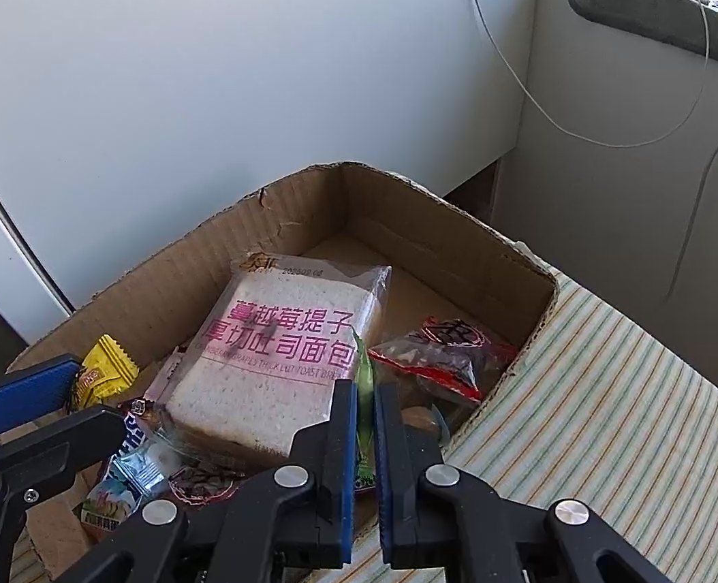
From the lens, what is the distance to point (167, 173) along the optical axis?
254mm

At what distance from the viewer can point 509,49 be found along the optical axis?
44.7 centimetres

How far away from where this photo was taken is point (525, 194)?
0.642 meters

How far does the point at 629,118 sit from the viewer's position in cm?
42.7

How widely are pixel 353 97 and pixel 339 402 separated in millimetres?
300

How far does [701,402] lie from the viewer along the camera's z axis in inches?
7.57

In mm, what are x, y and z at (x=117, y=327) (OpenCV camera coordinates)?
(-135, 21, 206)

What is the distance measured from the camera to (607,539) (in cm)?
5.5

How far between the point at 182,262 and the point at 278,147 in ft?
0.446

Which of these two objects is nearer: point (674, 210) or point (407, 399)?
point (407, 399)

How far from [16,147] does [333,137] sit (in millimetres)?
253

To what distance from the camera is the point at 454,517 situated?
69mm

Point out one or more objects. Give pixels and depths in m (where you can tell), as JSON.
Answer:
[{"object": "cardboard box", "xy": [425, 239], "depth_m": 0.249}, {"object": "red packet", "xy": [439, 355], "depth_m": 0.175}, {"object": "white curved panel", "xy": [152, 62], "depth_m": 0.202}, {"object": "cable", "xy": [715, 153]}, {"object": "striped cloth", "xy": [663, 470], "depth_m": 0.172}, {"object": "thin green packet", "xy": [365, 382]}]

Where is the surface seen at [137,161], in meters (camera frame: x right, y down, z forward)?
(-0.141, -0.082, 0.232)

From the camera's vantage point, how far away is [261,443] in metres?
0.158

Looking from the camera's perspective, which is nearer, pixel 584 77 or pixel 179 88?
pixel 179 88

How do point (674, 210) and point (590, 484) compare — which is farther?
point (674, 210)

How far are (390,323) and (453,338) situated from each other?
2.47 inches
